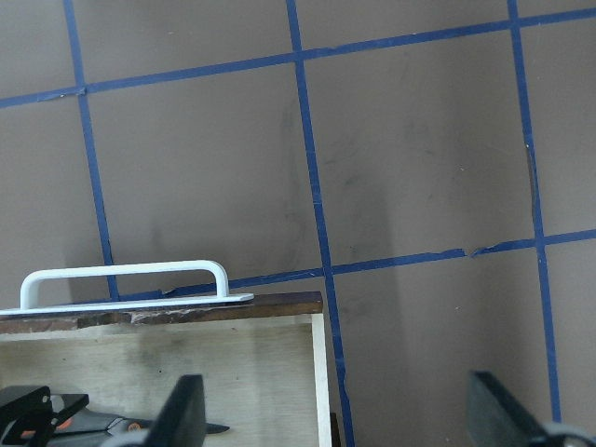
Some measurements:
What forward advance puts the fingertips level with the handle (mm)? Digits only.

185

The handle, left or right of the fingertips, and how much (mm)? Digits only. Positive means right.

-232

